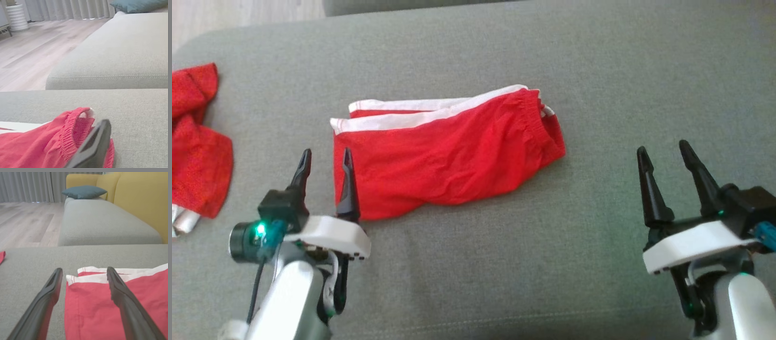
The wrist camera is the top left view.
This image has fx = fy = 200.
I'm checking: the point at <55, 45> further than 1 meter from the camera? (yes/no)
yes
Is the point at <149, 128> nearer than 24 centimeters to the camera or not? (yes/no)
no
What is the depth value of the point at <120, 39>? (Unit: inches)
34.7 inches
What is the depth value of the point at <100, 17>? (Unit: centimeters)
386.7 centimeters
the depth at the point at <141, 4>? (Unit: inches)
61.9 inches
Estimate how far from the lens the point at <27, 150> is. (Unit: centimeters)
28.8 centimeters
